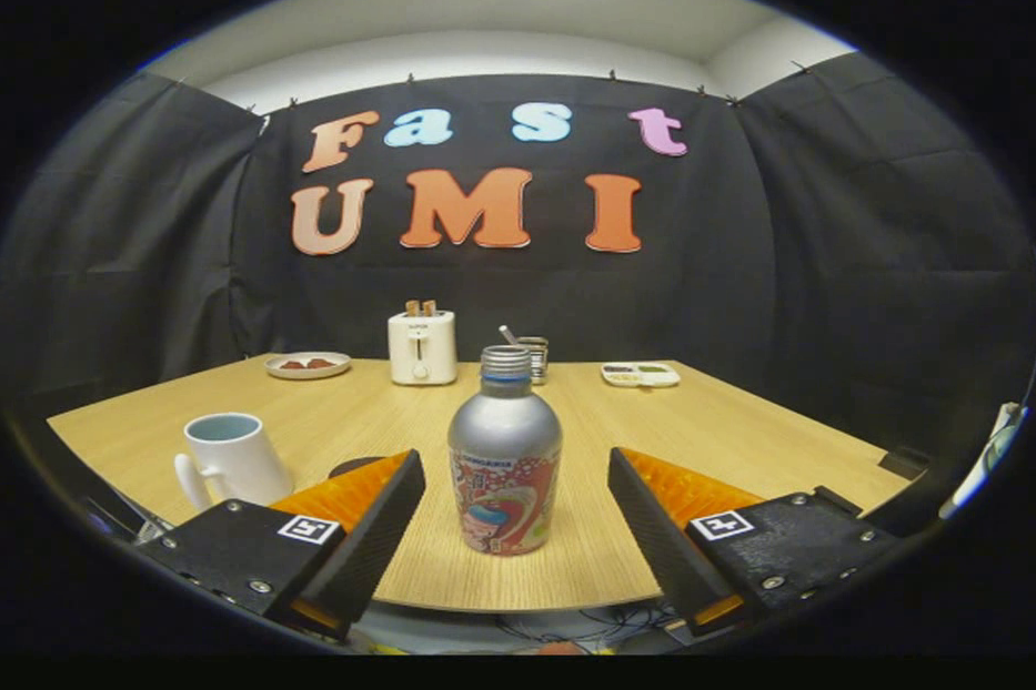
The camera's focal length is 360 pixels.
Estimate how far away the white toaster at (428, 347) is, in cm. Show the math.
Real size ≈ 14.5 cm
Edge pixels: (388, 350), (455, 346)
Apparent size = sqrt((455 - 388)^2 + (350 - 346)^2) = 67 px
Depth = focal length * real size / apparent size = 360 * 14.5 / 67 = 77.9 cm
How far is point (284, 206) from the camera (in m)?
0.968
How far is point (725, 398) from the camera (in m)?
0.571
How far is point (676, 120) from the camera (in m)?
0.852
